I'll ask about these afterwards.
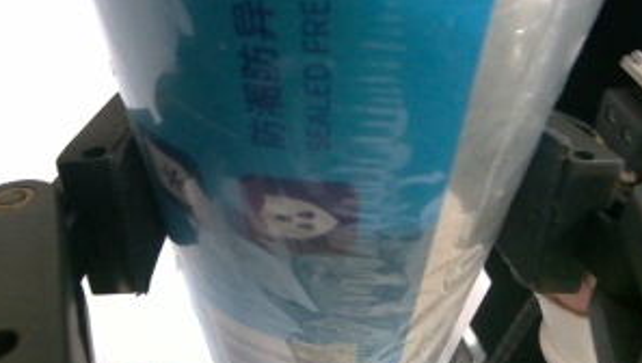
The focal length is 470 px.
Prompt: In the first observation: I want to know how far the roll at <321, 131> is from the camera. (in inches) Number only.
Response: 2.3

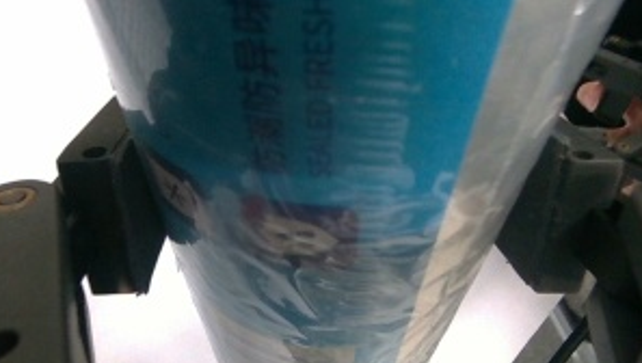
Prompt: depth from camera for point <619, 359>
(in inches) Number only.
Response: 3.0

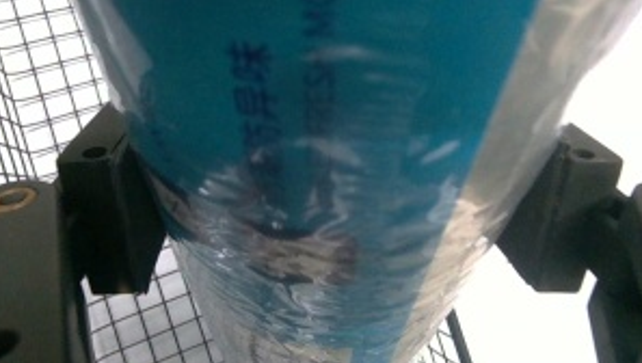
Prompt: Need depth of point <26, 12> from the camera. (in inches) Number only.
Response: 8.6

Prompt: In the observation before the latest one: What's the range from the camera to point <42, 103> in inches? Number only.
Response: 10.2

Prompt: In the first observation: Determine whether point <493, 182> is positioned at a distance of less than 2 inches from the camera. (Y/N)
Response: N

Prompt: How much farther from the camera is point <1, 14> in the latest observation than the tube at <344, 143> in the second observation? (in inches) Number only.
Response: 6.3

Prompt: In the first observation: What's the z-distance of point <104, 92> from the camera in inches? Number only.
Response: 10.9

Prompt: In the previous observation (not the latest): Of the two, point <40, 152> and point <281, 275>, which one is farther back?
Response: point <40, 152>

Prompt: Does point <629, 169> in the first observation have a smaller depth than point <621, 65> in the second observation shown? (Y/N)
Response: Y

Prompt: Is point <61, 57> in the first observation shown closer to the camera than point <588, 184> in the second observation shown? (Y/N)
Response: N

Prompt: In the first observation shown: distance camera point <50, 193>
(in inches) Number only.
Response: 2.9

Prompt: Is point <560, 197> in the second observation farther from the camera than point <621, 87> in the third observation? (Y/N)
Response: N

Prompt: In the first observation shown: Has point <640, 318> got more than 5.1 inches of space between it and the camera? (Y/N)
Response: N

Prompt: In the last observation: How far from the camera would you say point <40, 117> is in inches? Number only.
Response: 9.0

